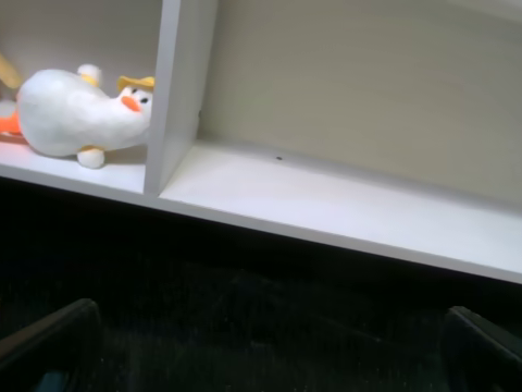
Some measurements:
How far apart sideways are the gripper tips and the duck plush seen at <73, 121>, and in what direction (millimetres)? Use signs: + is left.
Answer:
168
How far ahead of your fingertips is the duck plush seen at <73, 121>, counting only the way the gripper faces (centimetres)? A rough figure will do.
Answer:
21
